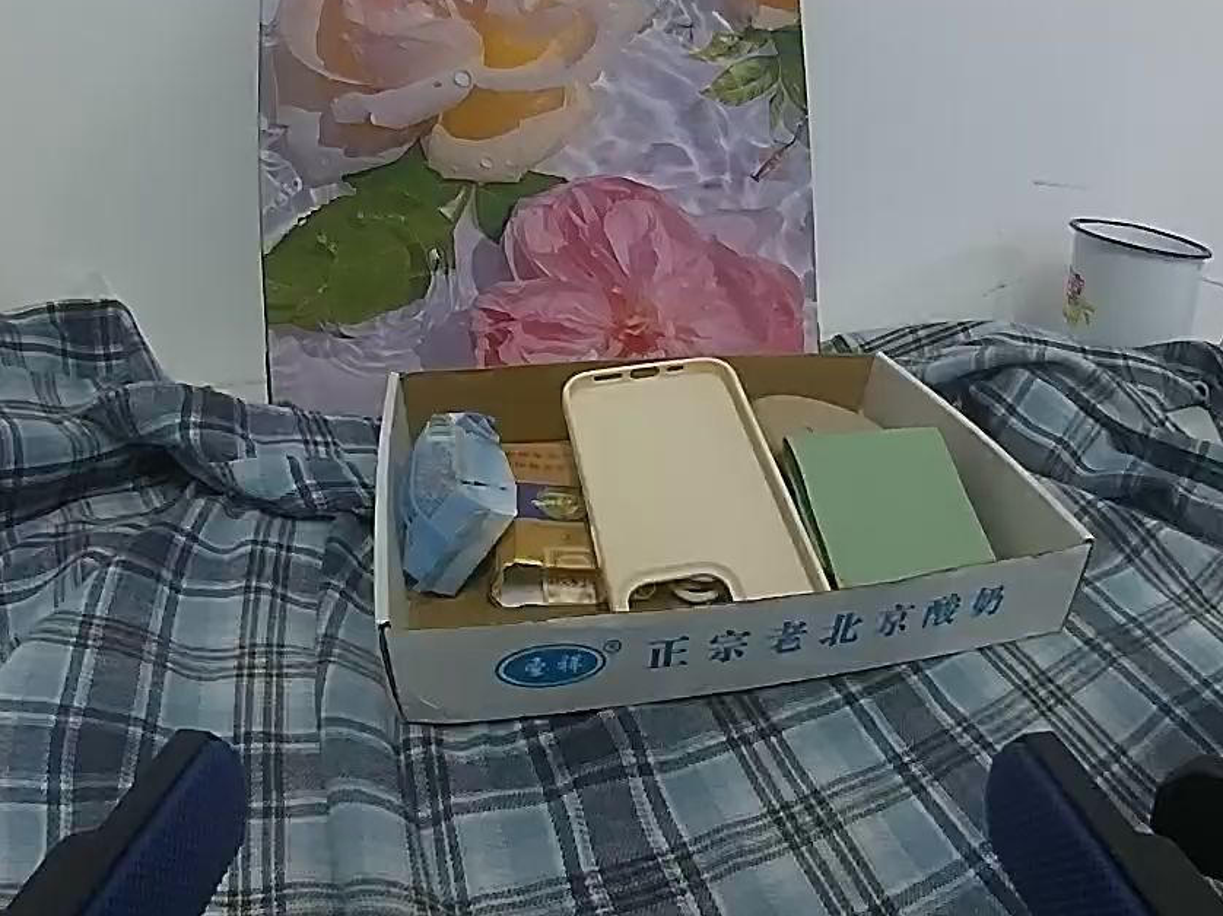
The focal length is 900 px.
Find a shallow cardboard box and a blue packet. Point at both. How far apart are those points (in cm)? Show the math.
Shallow cardboard box: at (737, 648), depth ≈ 26.2 cm
Blue packet: at (453, 502), depth ≈ 29.7 cm
Difference in the image plane ≈ 10.0 cm
Depth difference = 29.7 - 26.2 = 3.5 cm
Distance = √(difference in the image plane² + depth difference²) = √(10.0² + 3.5²) = 10.6 cm
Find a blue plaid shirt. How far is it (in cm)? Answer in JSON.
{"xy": [620, 896], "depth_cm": 20.8}
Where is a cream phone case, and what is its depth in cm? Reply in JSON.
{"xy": [686, 480], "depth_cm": 33.2}
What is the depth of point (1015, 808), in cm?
9.9
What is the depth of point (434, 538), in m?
0.301
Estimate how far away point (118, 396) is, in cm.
34.4
